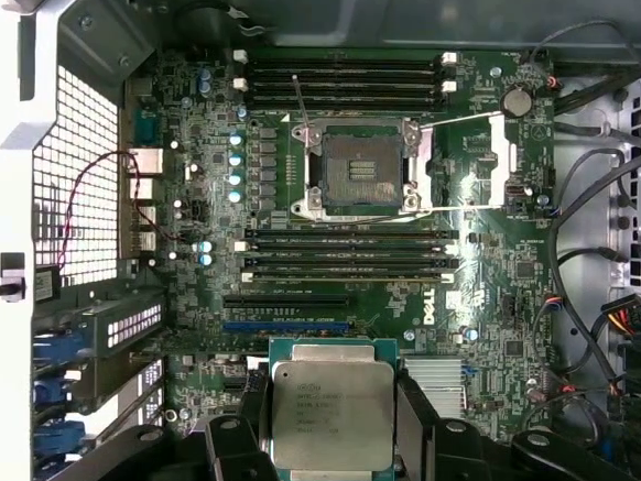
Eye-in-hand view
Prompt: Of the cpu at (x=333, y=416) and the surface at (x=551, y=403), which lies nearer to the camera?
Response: The cpu at (x=333, y=416).

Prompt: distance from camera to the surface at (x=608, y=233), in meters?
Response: Approx. 0.343 m.

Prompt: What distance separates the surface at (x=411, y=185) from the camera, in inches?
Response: Approx. 12.6 in.

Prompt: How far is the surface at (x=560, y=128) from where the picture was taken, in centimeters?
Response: Approx. 33.8 cm.

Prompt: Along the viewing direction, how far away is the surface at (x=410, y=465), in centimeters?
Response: Approx. 12.2 cm.

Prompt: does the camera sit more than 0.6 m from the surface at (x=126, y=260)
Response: No.

